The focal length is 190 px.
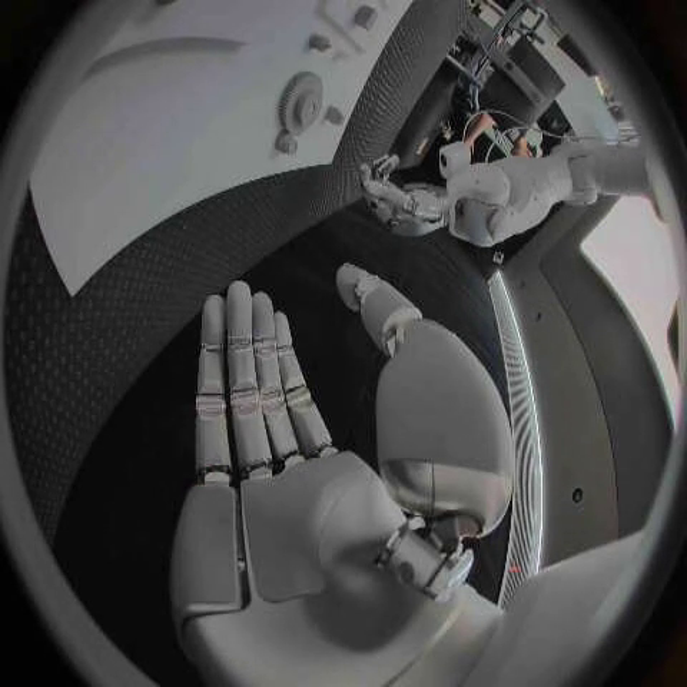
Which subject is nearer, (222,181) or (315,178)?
(222,181)

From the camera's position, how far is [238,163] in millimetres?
148

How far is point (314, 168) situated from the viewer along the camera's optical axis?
0.279 m

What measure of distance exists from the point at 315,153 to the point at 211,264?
20.8 cm

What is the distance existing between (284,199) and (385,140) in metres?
0.439

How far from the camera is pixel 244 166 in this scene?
0.157 metres

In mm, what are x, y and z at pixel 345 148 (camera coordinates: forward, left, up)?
(314, -17, 316)

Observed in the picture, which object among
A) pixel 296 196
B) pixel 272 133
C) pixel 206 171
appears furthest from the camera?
pixel 296 196

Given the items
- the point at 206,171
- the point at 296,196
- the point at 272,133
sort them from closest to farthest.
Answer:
1. the point at 206,171
2. the point at 272,133
3. the point at 296,196

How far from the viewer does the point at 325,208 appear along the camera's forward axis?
0.454 meters

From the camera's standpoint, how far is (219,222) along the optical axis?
7.13 inches

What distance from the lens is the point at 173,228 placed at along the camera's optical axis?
12.7 cm

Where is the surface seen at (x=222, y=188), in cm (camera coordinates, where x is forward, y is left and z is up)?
(15.2, 11.7, 12.6)

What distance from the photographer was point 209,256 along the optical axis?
19.9 centimetres

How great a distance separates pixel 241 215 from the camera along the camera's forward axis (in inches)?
8.16

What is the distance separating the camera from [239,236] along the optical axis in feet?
0.758

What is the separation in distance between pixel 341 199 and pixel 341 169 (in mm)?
146

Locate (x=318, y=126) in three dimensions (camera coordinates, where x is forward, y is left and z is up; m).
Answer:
(0.204, 0.027, 0.243)

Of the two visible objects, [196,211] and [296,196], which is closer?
[196,211]

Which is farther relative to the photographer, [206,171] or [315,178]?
[315,178]

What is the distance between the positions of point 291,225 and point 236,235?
0.153 m

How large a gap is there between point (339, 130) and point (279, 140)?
156 mm

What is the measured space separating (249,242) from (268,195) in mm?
65
